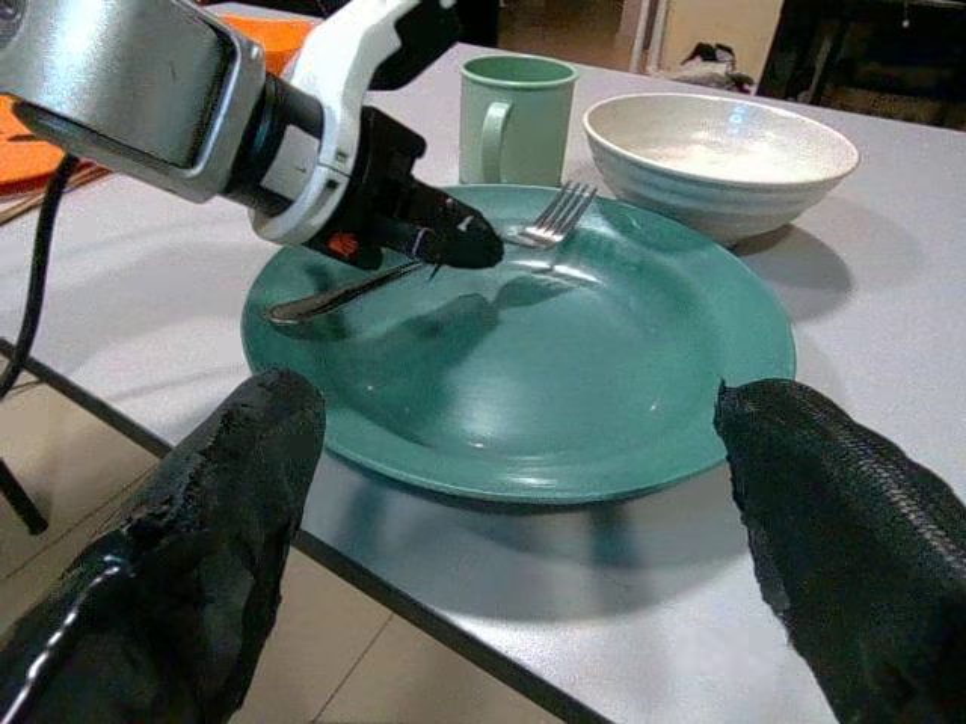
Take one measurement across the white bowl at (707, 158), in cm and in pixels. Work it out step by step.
Real size ≈ 14.0 cm
Edge pixels: (587, 112), (817, 200)
Size in pixels = √((817 - 587)² + (200 - 112)²) = 246 px
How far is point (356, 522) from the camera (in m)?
0.210
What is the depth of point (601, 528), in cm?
21.2
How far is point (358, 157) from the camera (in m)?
0.219
